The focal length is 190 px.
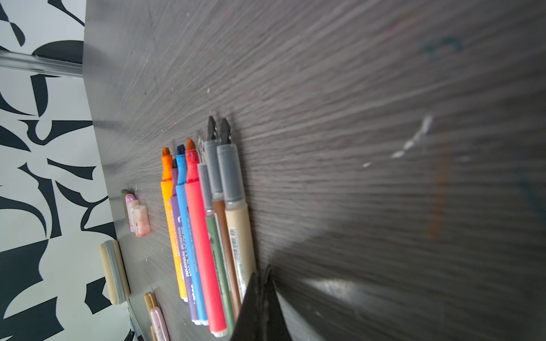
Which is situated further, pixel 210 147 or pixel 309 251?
pixel 210 147

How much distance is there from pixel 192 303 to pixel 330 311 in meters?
0.116

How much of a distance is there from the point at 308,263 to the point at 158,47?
0.184 meters

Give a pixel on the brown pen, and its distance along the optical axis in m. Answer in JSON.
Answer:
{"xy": [225, 236], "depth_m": 0.103}

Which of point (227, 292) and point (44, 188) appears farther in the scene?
point (44, 188)

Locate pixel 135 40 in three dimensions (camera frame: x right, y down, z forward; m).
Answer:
(-0.127, -0.125, 0.193)

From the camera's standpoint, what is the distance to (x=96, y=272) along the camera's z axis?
2.082 ft

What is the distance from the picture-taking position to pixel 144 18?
0.168 meters

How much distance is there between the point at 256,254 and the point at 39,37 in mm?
750

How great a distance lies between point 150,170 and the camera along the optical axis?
222 mm

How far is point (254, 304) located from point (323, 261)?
3.0cm

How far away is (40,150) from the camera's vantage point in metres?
0.560

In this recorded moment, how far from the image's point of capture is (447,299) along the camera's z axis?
0.049m

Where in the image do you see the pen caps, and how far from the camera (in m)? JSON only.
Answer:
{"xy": [137, 215], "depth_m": 0.259}

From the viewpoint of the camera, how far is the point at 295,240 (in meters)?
0.082

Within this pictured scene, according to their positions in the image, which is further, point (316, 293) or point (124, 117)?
point (124, 117)

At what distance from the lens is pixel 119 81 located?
0.270 meters

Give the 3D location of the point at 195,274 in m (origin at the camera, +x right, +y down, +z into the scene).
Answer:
(-0.046, 0.068, 0.134)

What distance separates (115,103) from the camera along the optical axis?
0.313m
